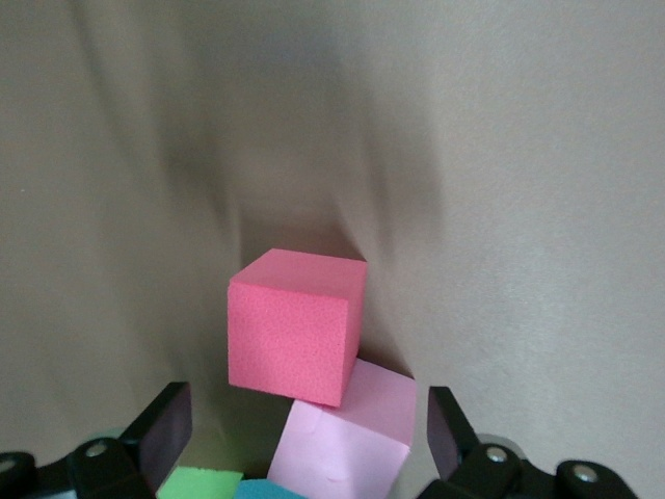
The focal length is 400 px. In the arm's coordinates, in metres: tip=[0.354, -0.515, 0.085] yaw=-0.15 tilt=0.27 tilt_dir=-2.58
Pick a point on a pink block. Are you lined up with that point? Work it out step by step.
Pink block: pixel (347, 448)
Spot straight below the gripper: (329, 362)
Error right in the image: about 0.009 m
Error up in the image: about -0.049 m
Image right, in the arm's axes = (cos(yaw), sin(yaw)) = (cos(-0.15), sin(-0.15)) = (0.989, -0.149)
Image up, in the arm's axes = (-sin(yaw), cos(yaw)) = (0.149, 0.989)
Move = error right * image right + error up * image up = 0.009 * (0.989, -0.149) + (-0.049) * (0.149, 0.989) = (0.002, -0.050) m
New position = tip + move = (0.354, -0.515) + (0.002, -0.050) = (0.356, -0.565) m
Distance to move = sqrt(0.002^2 + (-0.050)^2) = 0.050 m
Lined up (within 0.02 m)? 0.050 >= 0.02, so no
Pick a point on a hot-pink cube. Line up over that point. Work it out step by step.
Hot-pink cube: pixel (296, 323)
Spot straight below the gripper: (329, 362)
Error right in the image: about -0.015 m
Error up in the image: about 0.020 m
Image right, in the arm's axes = (cos(yaw), sin(yaw)) = (cos(-0.15), sin(-0.15)) = (0.989, -0.149)
Image up, in the arm's axes = (-sin(yaw), cos(yaw)) = (0.149, 0.989)
Move = error right * image right + error up * image up = -0.015 * (0.989, -0.149) + 0.020 * (0.149, 0.989) = (-0.012, 0.022) m
New position = tip + move = (0.354, -0.515) + (-0.012, 0.022) = (0.342, -0.493) m
Distance to move = sqrt((-0.012)^2 + 0.022^2) = 0.025 m
Lined up before the move (within 0.02 m)? 0.025 >= 0.02, so no
